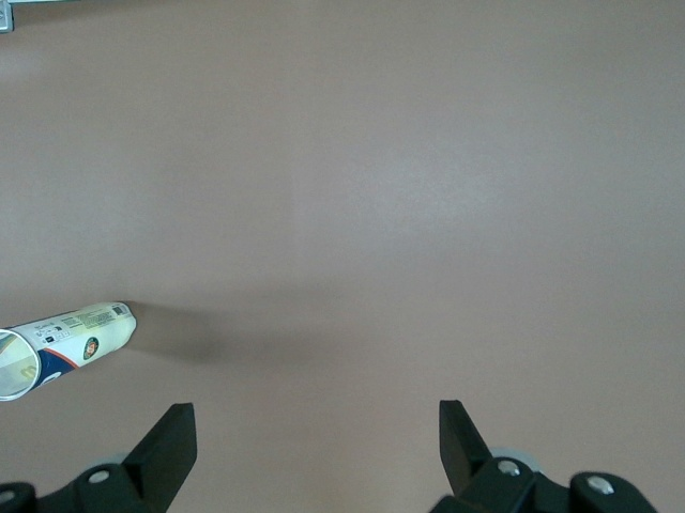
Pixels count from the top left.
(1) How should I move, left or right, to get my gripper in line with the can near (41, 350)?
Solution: left
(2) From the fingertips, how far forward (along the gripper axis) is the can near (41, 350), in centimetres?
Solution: 26.5 cm
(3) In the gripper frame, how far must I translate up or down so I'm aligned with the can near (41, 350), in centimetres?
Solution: 6.8 cm down
